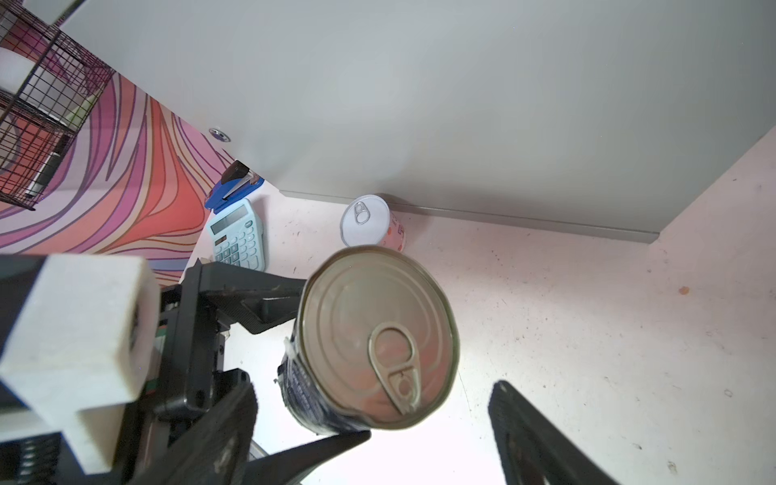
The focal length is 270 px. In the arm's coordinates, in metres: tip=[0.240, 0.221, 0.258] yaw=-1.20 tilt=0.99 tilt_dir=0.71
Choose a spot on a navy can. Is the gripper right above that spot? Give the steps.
Navy can: pixel (378, 336)
Going straight down, the gripper lands at: (381, 394)
Offset right in the picture ≈ -0.001 m
Offset up in the picture ≈ 0.021 m
Picture right, in the arm's axes = (cos(yaw), sin(yaw)) = (cos(-1.20), sin(-1.20)) = (0.362, -0.932)
Picture up, in the arm's axes = (-sin(yaw), cos(yaw)) = (0.932, 0.362)
Move = offset right × picture right + offset up × picture up = -0.001 × (0.362, -0.932) + 0.021 × (0.932, 0.362) = (0.019, 0.009) m
Goal = tip + move = (0.240, 0.221) + (0.019, 0.009) = (0.259, 0.230) m
Distance to move = √(0.019² + 0.009²) = 0.021 m
Lined up (within 0.02 m)? 0.021 ≥ 0.02, so no
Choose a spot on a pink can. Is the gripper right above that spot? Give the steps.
Pink can: pixel (369, 220)
Going straight down, the gripper lands at: (381, 394)
Offset right in the picture ≈ -0.092 m
Offset up in the picture ≈ 0.178 m
Picture right, in the arm's axes = (cos(yaw), sin(yaw)) = (cos(-1.20), sin(-1.20)) = (0.362, -0.932)
Picture up, in the arm's axes = (-sin(yaw), cos(yaw)) = (0.932, 0.362)
Move = offset right × picture right + offset up × picture up = -0.092 × (0.362, -0.932) + 0.178 × (0.932, 0.362) = (0.133, 0.150) m
Goal = tip + move = (0.240, 0.221) + (0.133, 0.150) = (0.373, 0.371) m
Distance to move = √(0.133² + 0.150²) = 0.200 m
Lined up (within 0.02 m)? 0.200 ≥ 0.02, so no
